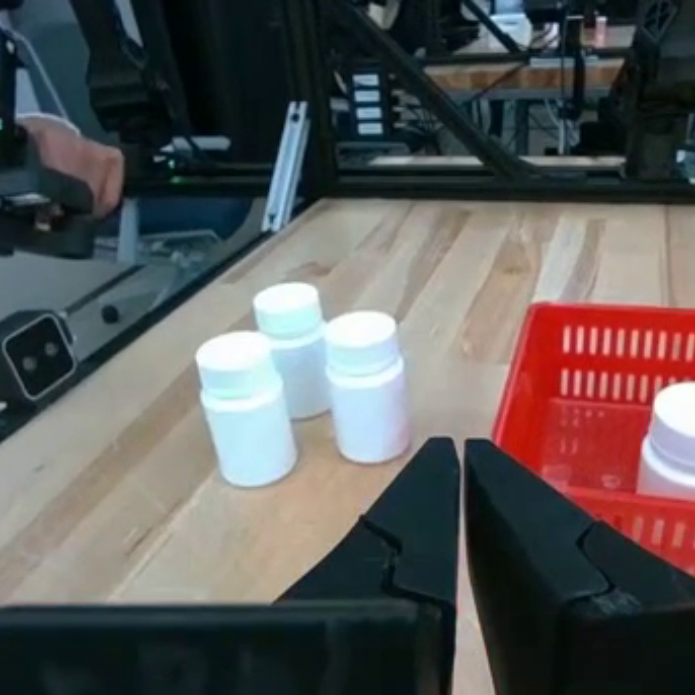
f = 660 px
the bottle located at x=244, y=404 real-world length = 3.0 inches
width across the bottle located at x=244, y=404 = 1.5 inches
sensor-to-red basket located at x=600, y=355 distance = 14.1 inches
